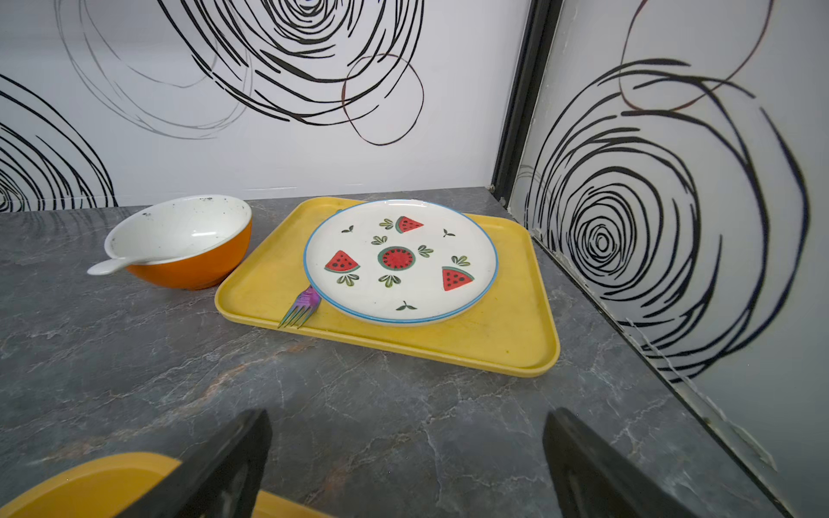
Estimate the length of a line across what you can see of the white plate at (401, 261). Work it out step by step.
Real size ≈ 19.8 cm
Edges: (304, 262), (498, 262)
Apparent size = 498 - 304 = 194 px
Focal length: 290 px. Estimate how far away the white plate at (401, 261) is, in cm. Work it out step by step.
Distance = focal length * real size / apparent size = 290 * 19.8 / 194 = 29.6 cm
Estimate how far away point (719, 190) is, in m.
0.23
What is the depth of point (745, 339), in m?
0.23
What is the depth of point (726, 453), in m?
0.19
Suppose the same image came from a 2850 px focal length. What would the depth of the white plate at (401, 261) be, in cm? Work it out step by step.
Distance = focal length * real size / apparent size = 2850 * 19.8 / 194 = 290.9 cm
